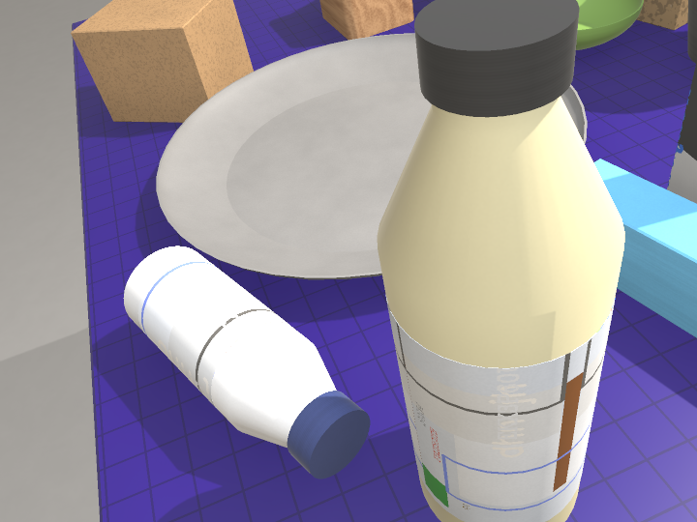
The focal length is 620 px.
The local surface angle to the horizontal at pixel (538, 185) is 65°.
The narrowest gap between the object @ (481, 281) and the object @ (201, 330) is 0.7 in.
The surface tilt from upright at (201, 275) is 66°.
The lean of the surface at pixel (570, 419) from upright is 0°.
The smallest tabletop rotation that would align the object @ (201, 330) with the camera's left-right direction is 47°.
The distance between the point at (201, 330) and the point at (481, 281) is 6.0 in.
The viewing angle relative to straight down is 47°.
